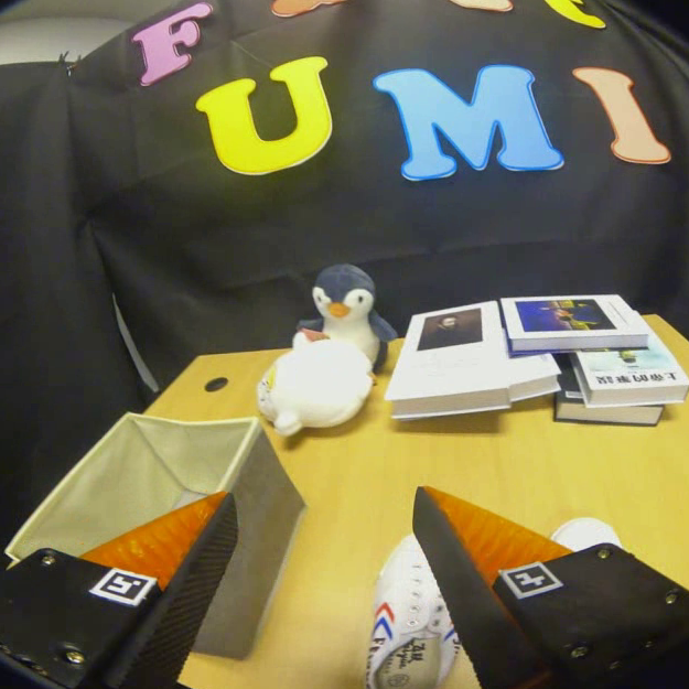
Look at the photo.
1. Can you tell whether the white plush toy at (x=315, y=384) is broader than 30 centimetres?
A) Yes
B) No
B
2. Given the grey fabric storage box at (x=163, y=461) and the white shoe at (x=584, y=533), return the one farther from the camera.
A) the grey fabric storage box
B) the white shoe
A
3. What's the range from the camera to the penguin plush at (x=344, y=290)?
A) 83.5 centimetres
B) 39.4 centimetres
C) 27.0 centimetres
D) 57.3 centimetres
D
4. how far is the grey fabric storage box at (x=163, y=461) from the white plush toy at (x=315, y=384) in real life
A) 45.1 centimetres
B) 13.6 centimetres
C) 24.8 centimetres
C
